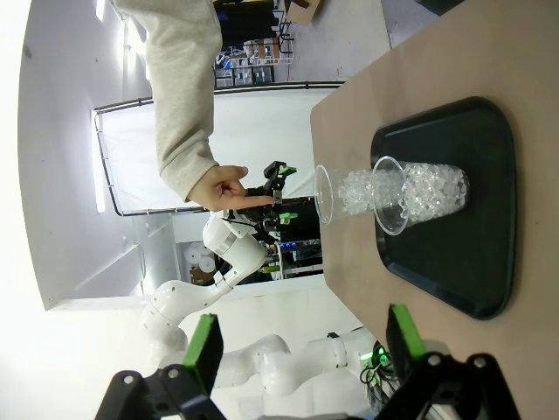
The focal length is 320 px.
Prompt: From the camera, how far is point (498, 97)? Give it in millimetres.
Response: 278 mm

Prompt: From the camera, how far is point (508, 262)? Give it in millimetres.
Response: 299 mm

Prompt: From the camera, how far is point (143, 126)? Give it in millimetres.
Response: 2070 mm

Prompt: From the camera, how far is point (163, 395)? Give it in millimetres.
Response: 91 mm

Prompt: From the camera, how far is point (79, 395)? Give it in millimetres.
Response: 1174 mm

